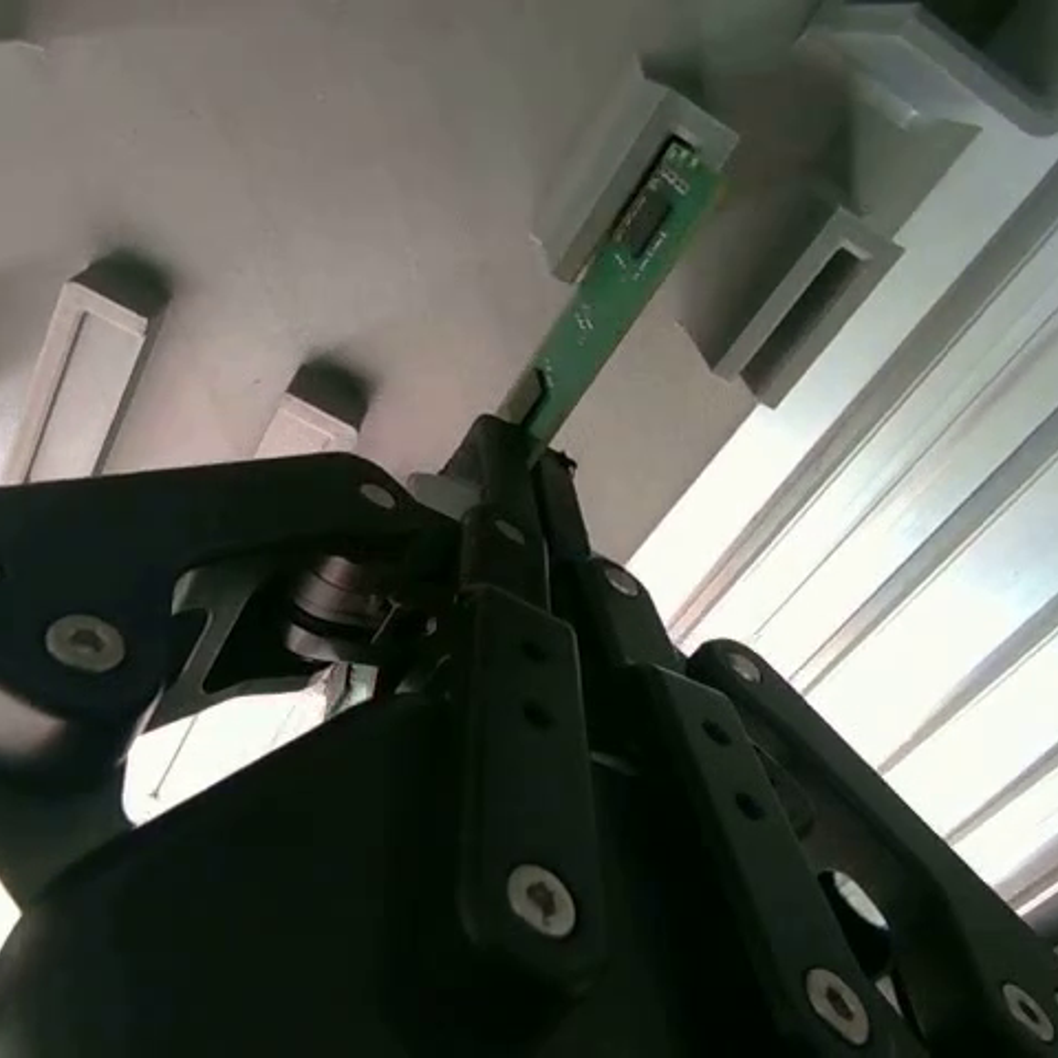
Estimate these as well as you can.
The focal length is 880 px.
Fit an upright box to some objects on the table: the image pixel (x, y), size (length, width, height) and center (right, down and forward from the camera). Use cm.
- gray rectangular slot holder: [618, 148]; [3.6, 1.7, 2.6]; [1.4, -6.4, 15.7] cm

